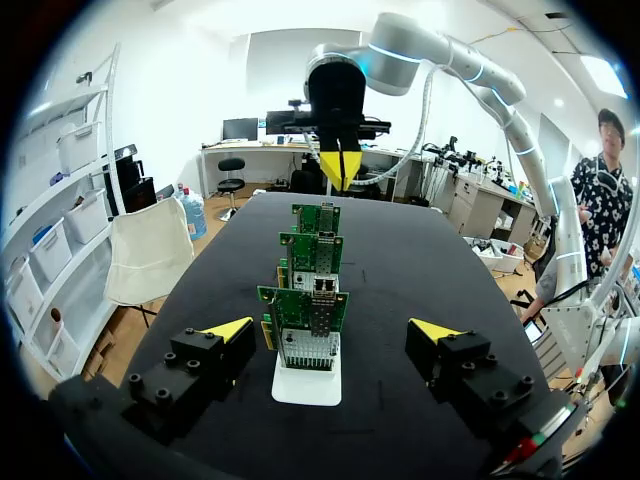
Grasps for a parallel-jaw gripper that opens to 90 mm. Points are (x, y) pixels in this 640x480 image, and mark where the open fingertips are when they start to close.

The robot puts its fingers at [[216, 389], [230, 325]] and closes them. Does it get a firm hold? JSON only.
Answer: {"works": false, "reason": "misses"}

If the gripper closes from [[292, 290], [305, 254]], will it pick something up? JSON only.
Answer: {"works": false, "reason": "misses"}

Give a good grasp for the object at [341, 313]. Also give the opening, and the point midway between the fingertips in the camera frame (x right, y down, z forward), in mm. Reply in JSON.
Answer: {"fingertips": [[247, 303], [358, 313]], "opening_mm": 83, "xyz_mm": [-21, 47, 146]}

